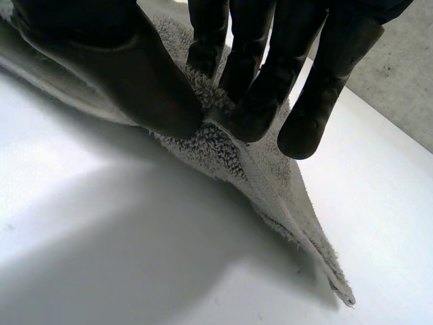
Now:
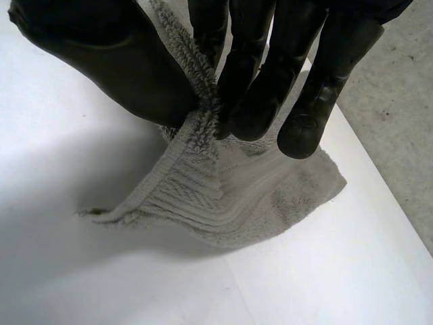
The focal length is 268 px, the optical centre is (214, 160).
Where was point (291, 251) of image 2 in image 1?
[350, 219]
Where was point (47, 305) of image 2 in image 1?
out of view
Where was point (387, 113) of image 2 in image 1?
[388, 68]
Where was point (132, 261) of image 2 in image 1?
[177, 263]
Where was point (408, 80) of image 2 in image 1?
[398, 29]
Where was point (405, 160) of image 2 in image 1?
[425, 108]
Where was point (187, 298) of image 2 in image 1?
[256, 294]
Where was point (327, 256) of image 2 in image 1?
[390, 218]
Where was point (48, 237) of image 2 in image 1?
[66, 255]
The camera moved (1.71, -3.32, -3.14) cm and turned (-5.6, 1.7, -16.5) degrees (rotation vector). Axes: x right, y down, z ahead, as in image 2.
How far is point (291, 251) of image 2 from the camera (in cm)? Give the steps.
In image 1: (350, 219)
Lens distortion: small
Without the rotation = (350, 219) rotated by (5.6, -1.7, 16.5) degrees = (320, 225)
Disparity in x = 320 - 291 = 29 px
Pixels from centre = 320 - 214 = 106 px
Depth = (focal length · move right - pixels from centre · move ahead) / disparity = (268 · 1.71 - 106 · (-3.14)) / 29 = (458.28 - (-332.84)) / 29 = 791.12 / 29 = 27.3 cm
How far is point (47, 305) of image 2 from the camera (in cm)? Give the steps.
In image 1: out of view, so can't triangulate
Estimated depth ≈ 13.3 cm
